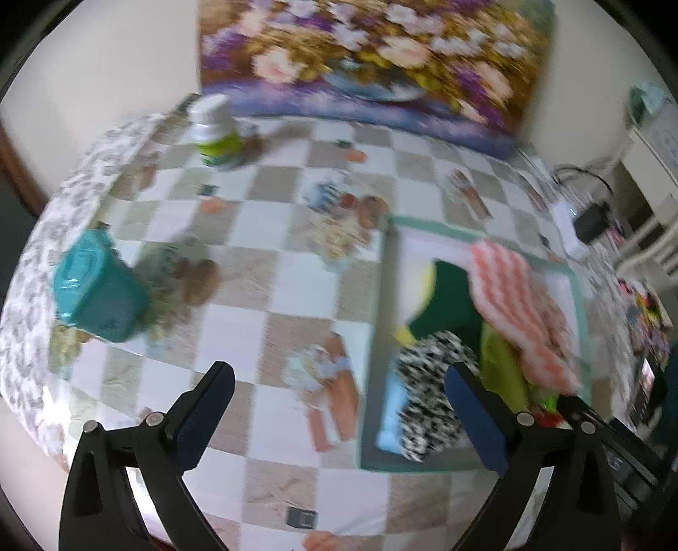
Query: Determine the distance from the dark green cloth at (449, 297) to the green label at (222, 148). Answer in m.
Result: Best guess: 0.307 m.
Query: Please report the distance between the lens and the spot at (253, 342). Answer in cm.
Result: The camera is 21.9 cm from the spot at (253, 342).
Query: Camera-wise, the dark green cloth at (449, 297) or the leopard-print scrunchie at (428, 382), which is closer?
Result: It looks like the leopard-print scrunchie is nearer.
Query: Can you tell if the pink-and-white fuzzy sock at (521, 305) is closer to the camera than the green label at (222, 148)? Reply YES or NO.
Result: YES
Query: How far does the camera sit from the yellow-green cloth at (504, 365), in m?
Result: Its depth is about 0.174 m.
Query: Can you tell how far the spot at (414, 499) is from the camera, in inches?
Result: 6.5 in.
